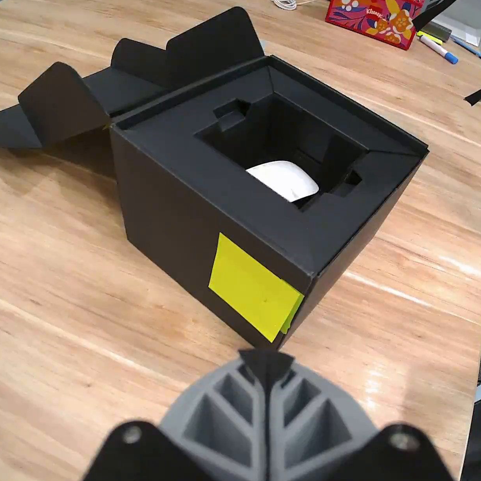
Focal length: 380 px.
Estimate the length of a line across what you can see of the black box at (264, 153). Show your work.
True size: about 26.5 cm
Endpoints: (166, 272), (323, 84)
Size in pixels = sqrt((323 - 166)^2 + (272 - 84)^2) = 245 px
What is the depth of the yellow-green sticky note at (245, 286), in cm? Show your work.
True size: about 8.4 cm
Endpoints: (213, 263), (291, 321)
Size in pixels = sqrt((291 - 213)^2 + (321 - 263)^2) = 97 px
Depth = focal length * true size / size in pixels = 380 * 8.4 / 97 = 32.9 cm
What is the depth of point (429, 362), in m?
0.408
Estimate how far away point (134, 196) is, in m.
0.350
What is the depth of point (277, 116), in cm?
41.0
